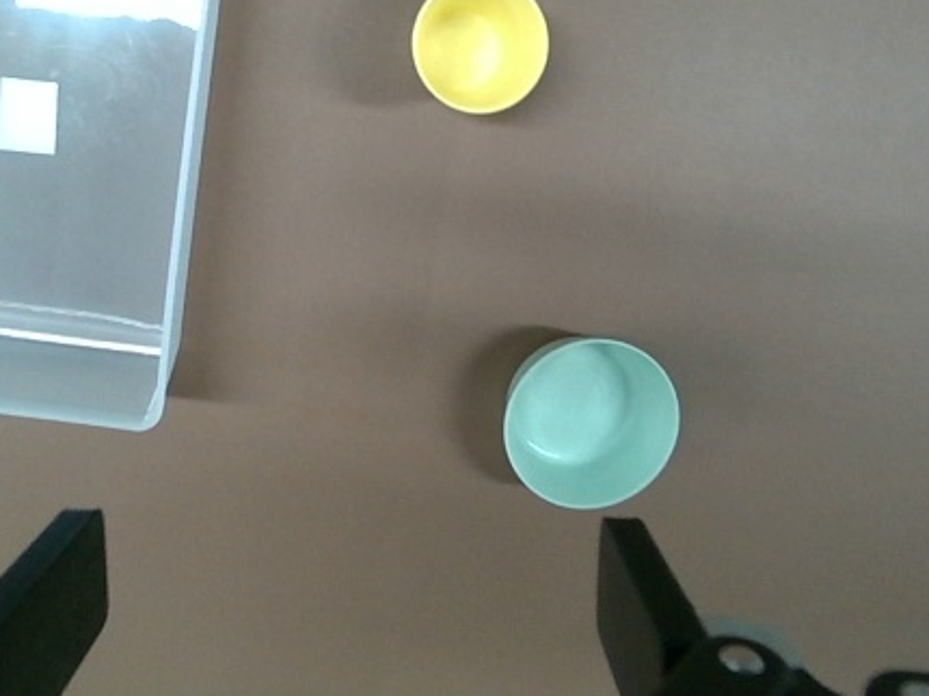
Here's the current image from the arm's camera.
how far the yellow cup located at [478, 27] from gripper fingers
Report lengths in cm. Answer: ~42.7cm
